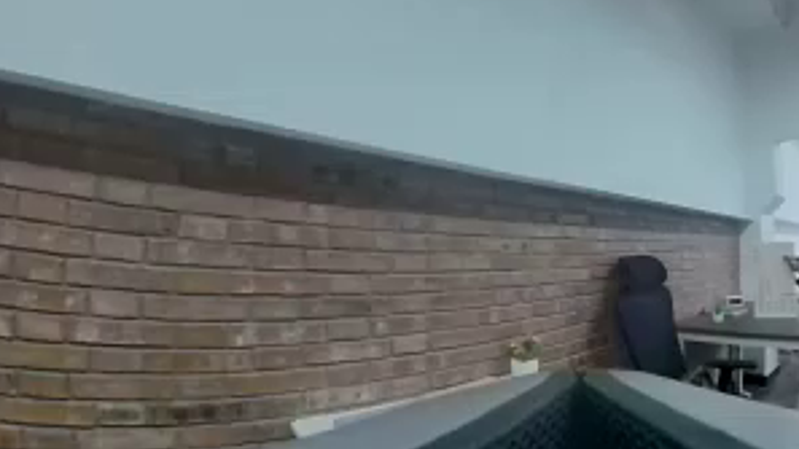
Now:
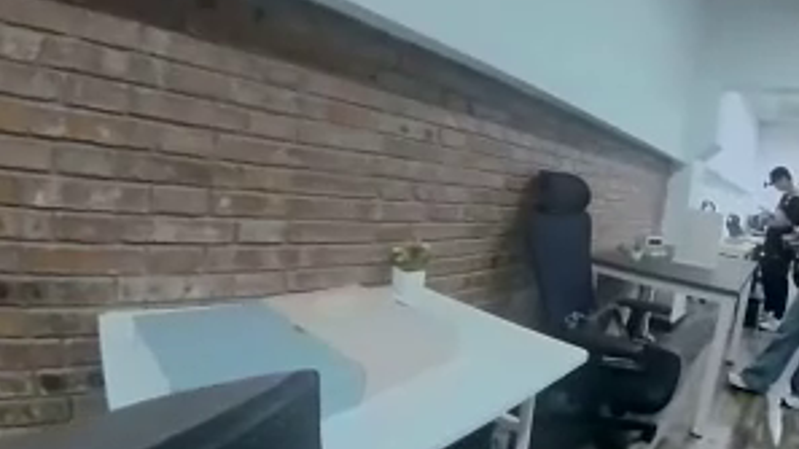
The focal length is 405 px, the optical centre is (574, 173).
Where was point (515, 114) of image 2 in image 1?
[590, 215]
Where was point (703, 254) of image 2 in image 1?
[783, 304]
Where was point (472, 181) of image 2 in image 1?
[563, 278]
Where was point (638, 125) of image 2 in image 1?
[699, 198]
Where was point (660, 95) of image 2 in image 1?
[714, 165]
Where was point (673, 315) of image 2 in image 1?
[766, 369]
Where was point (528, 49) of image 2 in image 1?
[593, 162]
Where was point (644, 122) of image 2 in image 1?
[703, 194]
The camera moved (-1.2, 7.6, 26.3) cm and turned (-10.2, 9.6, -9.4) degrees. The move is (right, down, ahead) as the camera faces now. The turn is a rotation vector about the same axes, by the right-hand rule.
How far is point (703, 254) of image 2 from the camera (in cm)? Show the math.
Match in image 1: (783, 304)
Lens distortion: too large to triangulate
Depth: about 224.5 cm
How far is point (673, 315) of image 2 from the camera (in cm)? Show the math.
Match in image 1: (766, 369)
Lens distortion: too large to triangulate
Depth: about 334.3 cm
